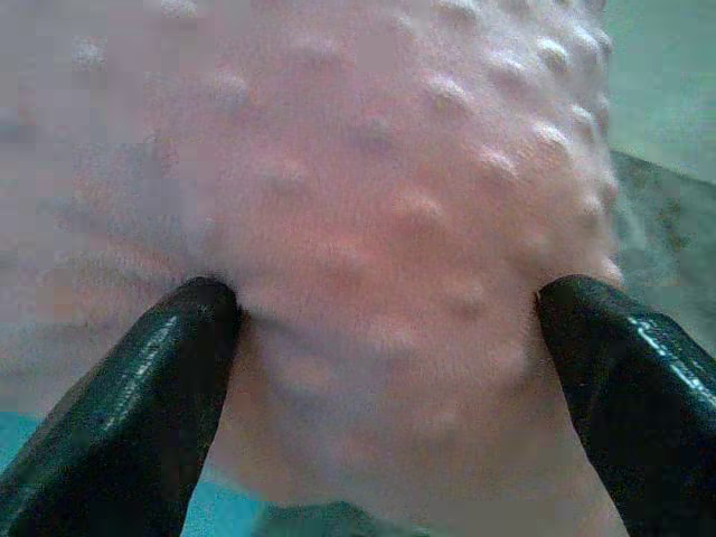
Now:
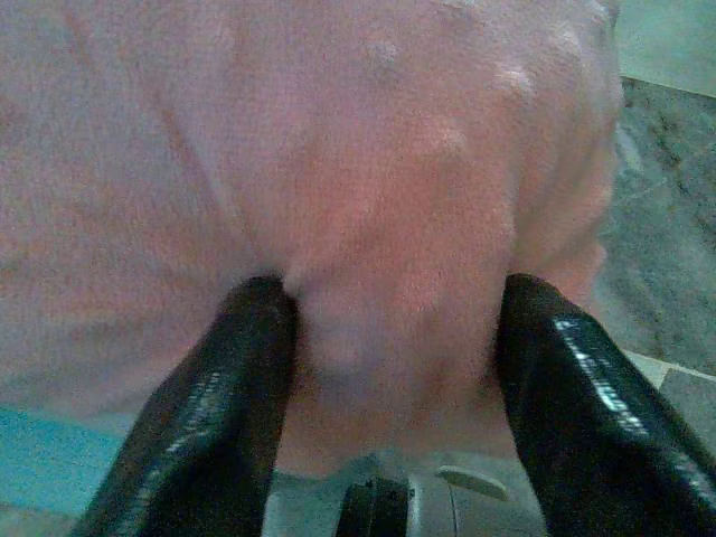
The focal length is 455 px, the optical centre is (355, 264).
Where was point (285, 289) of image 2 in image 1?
moved
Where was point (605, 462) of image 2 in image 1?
on the gripper
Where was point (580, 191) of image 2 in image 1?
hidden
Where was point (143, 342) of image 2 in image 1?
hidden
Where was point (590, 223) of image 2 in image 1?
hidden
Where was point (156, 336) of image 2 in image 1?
hidden
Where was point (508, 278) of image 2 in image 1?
on the gripper
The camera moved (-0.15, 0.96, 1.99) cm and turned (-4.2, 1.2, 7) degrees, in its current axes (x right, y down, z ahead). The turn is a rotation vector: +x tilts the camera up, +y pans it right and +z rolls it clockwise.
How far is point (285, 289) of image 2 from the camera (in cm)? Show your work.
In image 1: it moved, so can't triangulate
Depth ~ 8.6 cm
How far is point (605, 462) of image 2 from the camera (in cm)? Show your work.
In image 1: it moves with the camera, so can't triangulate
Depth ~ 5.9 cm
